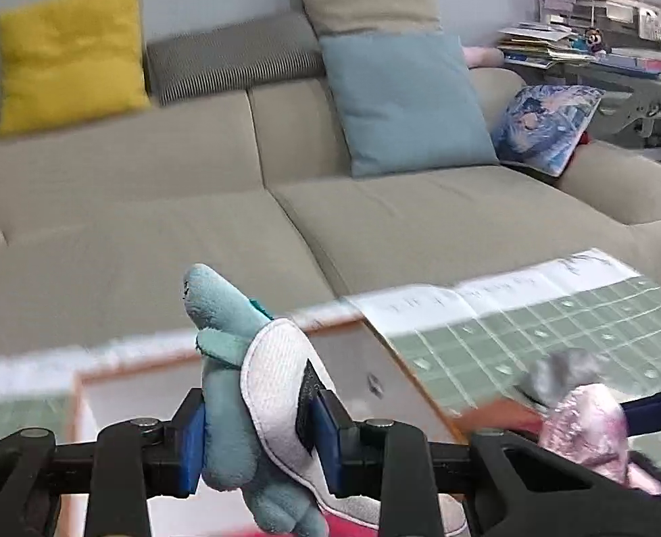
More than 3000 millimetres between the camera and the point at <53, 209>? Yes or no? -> no
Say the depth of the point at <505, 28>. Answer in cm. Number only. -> 157.6
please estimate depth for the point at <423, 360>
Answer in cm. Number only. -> 61.0
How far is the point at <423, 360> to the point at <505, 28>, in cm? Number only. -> 145.7
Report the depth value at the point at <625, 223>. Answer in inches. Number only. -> 40.7
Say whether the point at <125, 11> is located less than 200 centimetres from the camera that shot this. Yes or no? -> yes
